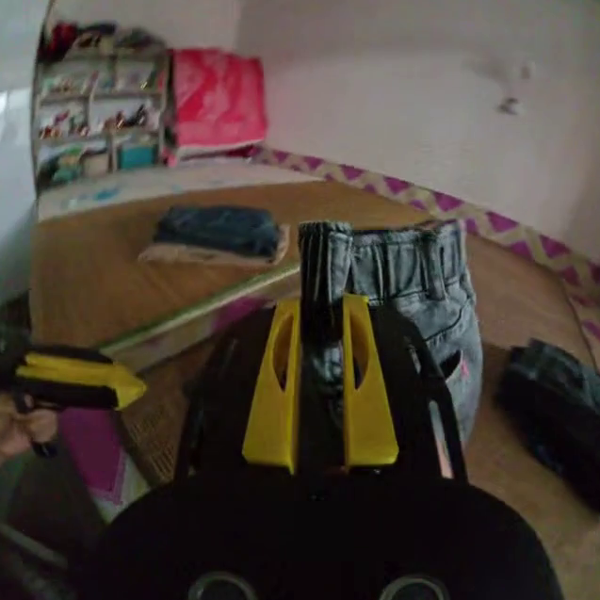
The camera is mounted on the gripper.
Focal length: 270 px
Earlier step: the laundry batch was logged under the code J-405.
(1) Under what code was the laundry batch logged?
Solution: The laundry batch was logged under J-405.
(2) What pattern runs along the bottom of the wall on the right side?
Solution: It has a zigzag pattern of purple triangles and pale bands.
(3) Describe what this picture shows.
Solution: A black and yellow gripper holds a pair of grey jeans by the waistband in a room with folded clothes, a shelf of small items and pale walls.
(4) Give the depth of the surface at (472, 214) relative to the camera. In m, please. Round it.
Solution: 1.55 meters
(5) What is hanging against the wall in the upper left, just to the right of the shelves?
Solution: It is a bright pink piece of fabric.
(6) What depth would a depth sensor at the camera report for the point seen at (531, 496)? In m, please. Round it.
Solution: 0.25 meters
